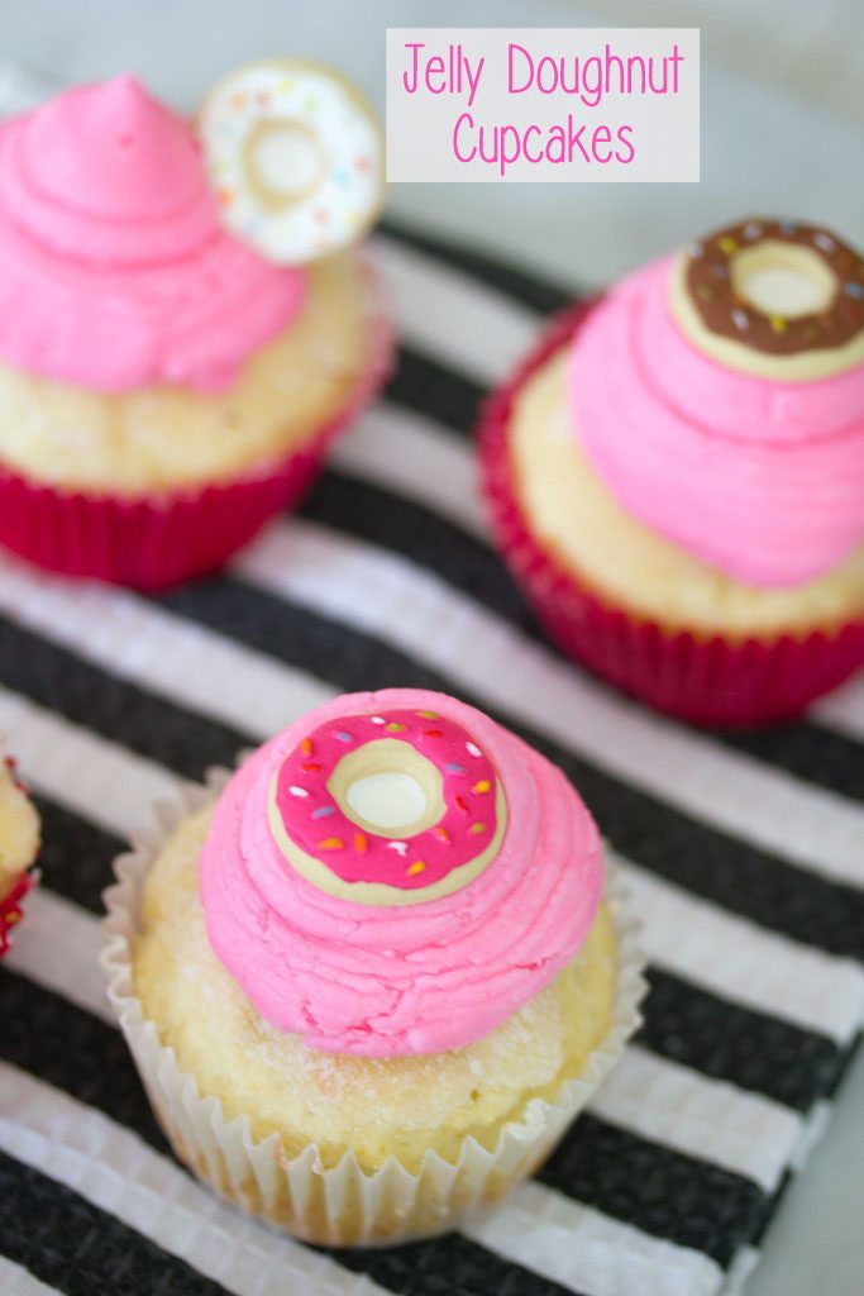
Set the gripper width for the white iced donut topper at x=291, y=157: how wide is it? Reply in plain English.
A gripper closing on the white iced donut topper at x=291, y=157 needs an opening of about 32mm.
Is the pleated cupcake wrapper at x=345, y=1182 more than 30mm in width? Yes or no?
Yes.
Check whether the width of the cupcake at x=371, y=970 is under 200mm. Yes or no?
Yes.
